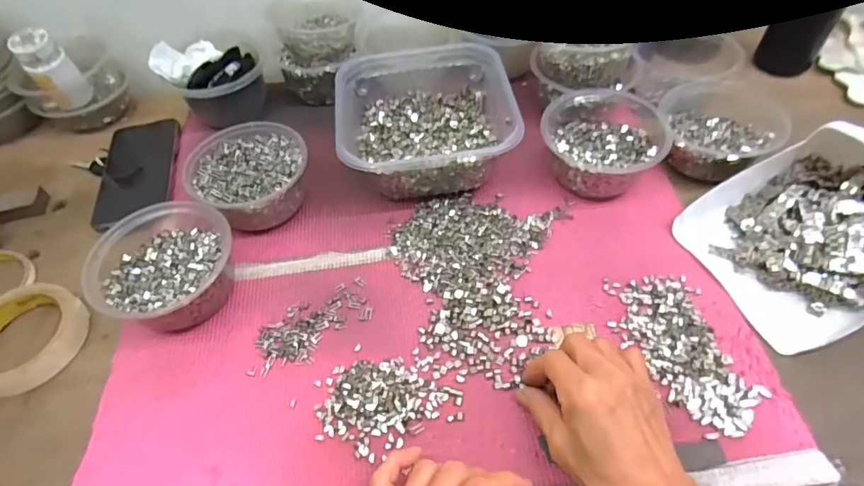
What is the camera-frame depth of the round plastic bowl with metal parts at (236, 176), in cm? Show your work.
Opposite edges: (180, 174), (304, 174)
Physical size parallel to the image plane ≈ 12.4 cm
Apparent size = 304 − 180 = 124 px
Focal length ≈ 490 px
Distance = focal length × physical size ÷ apparent size = 490 × 12.4 ÷ 124 = 49.0 cm
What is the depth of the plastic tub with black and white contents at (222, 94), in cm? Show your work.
Opposite edges: (149, 67), (262, 67)
Physical size parallel to the image plane ≈ 13.2 cm
Apparent size = 262 − 149 = 113 px
Distance = focal length × physical size ÷ apparent size = 490 × 13.2 ÷ 113 = 57.2 cm
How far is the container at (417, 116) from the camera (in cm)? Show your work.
Opposite edges: (334, 120), (523, 120)
Physical size parallel to the image plane ≈ 19.8 cm
Apparent size = 523 − 334 = 189 px
Distance = focal length × physical size ÷ apparent size = 490 × 19.8 ÷ 189 = 51.3 cm
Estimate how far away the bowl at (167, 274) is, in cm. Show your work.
Opposite edges: (82, 269), (232, 269)
Physical size parallel to the image plane ≈ 13.2 cm
Apparent size = 232 − 82 = 150 px
Distance = focal length × physical size ÷ apparent size = 490 × 13.2 ÷ 150 = 43.1 cm
